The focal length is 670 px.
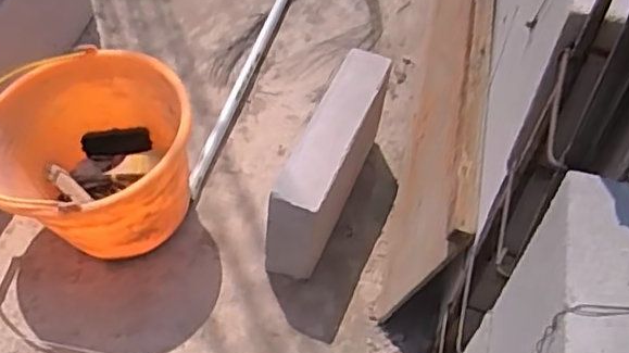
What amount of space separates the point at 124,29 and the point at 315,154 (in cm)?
62.4

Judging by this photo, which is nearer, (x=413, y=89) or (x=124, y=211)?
(x=124, y=211)

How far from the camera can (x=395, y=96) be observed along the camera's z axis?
1270mm

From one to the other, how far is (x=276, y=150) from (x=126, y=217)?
1.152ft

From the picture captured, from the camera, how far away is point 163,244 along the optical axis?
1.07 m

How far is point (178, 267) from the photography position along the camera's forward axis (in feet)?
3.44

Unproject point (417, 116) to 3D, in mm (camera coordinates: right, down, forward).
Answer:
(185, -107, 1195)

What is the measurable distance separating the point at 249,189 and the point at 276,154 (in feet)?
0.29

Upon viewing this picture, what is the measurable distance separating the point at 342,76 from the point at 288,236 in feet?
1.00

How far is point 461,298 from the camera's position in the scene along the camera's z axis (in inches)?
33.61

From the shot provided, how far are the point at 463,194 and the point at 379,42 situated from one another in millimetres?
614

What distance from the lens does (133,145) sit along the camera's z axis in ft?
3.57

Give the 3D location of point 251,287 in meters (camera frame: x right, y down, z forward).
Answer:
(-0.096, 0.169, 1.031)

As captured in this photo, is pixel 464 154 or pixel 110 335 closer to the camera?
pixel 464 154

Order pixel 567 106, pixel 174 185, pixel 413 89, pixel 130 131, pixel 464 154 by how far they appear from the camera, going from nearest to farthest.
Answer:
1. pixel 567 106
2. pixel 464 154
3. pixel 174 185
4. pixel 130 131
5. pixel 413 89

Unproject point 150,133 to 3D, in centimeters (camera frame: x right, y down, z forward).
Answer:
(-26.3, -7.0, 107.9)

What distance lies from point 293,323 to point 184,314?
6.40 inches

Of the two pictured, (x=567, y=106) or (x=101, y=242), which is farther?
(x=101, y=242)

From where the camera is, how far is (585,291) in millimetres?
369

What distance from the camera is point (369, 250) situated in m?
1.08

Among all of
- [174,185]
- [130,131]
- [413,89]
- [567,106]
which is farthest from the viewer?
[413,89]

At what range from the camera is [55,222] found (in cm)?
89.6

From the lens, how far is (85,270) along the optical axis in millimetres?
1033
